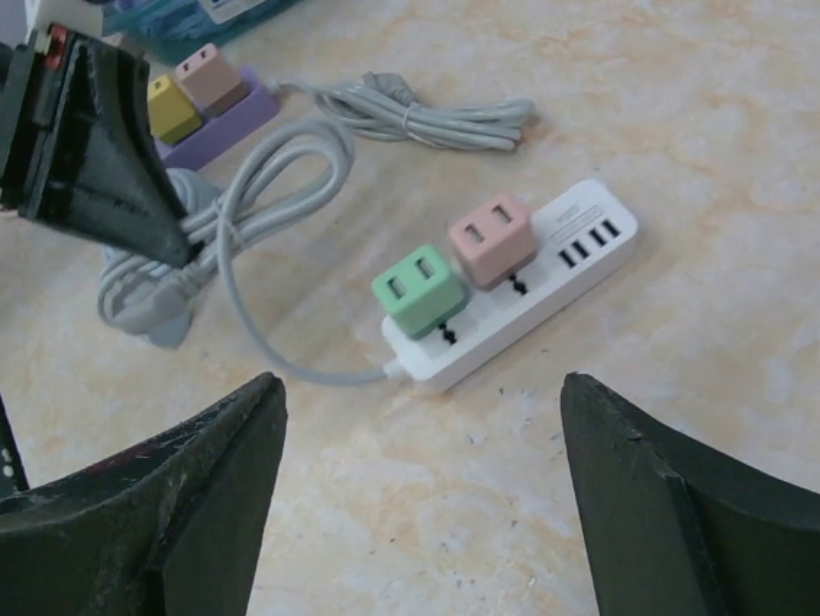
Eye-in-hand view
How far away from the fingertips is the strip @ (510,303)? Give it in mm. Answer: about 220mm
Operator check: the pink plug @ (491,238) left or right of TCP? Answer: right
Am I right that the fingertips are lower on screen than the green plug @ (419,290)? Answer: yes
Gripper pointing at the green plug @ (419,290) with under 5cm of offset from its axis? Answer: no
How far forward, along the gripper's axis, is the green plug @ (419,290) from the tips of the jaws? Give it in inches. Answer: about 5.2in
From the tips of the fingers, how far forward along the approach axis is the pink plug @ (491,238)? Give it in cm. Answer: about 16.0cm
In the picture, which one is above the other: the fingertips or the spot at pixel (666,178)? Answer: the spot at pixel (666,178)
